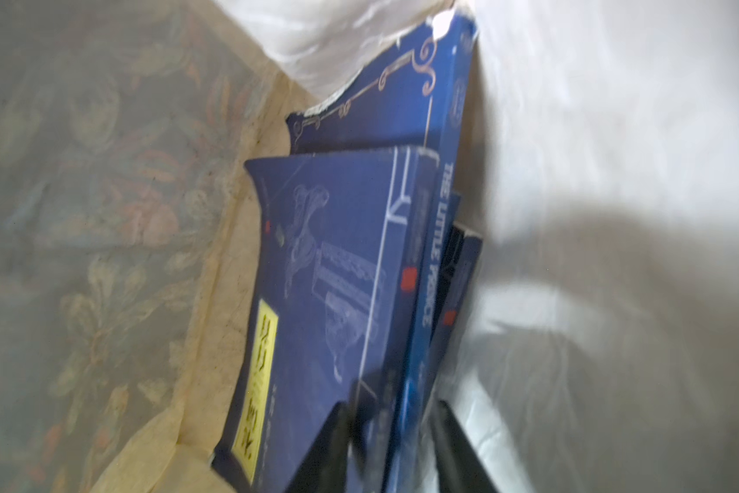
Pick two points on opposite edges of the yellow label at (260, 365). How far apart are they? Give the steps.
Real span ≈ 8.9 cm
Opposite edges: (242, 468), (271, 309)
Apparent span = sqrt((271 - 242)^2 + (468 - 309)^2) = 162 px
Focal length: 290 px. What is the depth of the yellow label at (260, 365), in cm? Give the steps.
Depth = focal length * real span / apparent span = 290 * 8.9 / 162 = 15.9 cm
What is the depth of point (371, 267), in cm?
9.6
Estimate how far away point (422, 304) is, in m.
0.09
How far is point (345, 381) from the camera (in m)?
0.10
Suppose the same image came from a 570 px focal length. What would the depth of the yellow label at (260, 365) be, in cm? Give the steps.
Depth = focal length * real span / apparent span = 570 * 8.9 / 162 = 31.3 cm
